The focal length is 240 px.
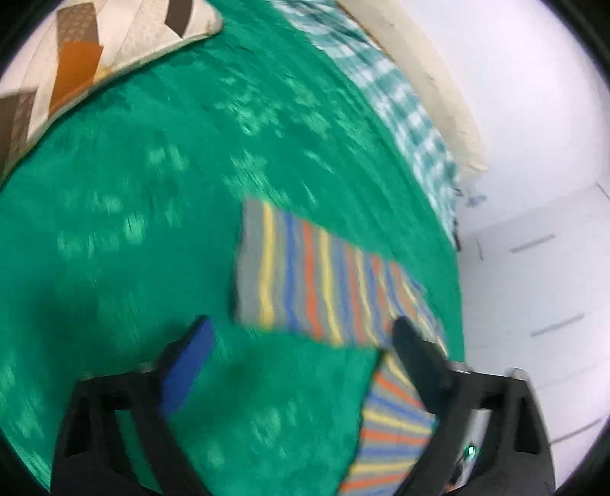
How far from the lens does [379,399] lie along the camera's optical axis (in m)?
0.261

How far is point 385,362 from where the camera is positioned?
0.939ft

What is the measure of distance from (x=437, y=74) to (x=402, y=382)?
1629mm

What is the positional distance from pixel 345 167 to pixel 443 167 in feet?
4.314

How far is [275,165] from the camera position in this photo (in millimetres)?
242

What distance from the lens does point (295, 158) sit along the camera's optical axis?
0.891 ft

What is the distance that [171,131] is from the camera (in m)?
0.158

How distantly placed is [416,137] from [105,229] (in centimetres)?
138.6

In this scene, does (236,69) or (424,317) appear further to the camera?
(424,317)

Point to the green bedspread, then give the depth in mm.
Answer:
(126, 214), 124 mm

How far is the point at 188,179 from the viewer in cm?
16.4

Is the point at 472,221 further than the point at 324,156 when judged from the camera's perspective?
Yes

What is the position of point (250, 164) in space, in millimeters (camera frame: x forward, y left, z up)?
(216, 49, 86)

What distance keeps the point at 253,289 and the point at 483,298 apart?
1.954 meters

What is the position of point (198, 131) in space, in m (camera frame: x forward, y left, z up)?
(0.179, 0.094, 0.110)

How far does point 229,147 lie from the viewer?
0.201m

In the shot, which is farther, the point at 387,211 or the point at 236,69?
the point at 387,211

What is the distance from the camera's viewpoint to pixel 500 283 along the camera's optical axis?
1.364 meters
